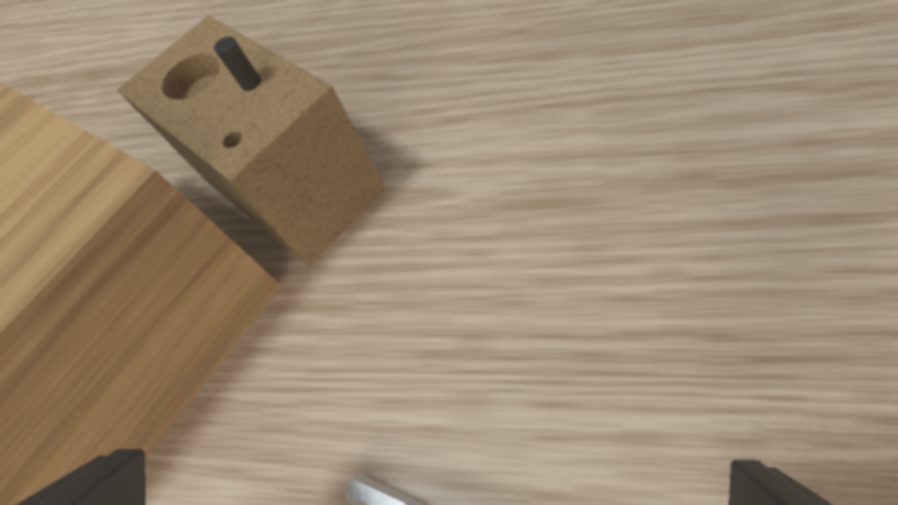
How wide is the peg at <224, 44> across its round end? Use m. 0.007 metres
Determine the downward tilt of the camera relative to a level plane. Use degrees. 59°
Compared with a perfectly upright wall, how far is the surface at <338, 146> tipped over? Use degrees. 0°
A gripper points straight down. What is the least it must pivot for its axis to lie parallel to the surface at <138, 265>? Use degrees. 0°
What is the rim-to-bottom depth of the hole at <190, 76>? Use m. 0.009 metres
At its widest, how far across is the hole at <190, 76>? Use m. 0.020 metres
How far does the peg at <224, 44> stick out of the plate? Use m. 0.015 metres
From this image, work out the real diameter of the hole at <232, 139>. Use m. 0.006 metres
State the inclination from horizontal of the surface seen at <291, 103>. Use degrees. 0°
